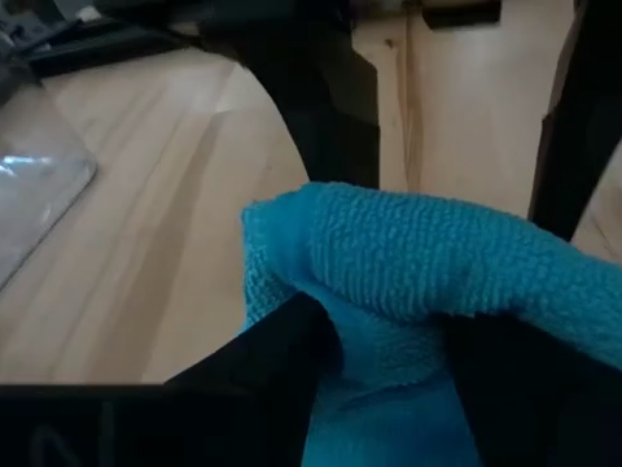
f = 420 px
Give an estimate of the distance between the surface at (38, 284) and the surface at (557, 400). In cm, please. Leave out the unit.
27.0

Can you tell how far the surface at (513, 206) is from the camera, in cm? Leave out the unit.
18.7

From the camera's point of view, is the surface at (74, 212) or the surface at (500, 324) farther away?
surface at (74, 212)

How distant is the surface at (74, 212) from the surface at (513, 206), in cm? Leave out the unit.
27.0

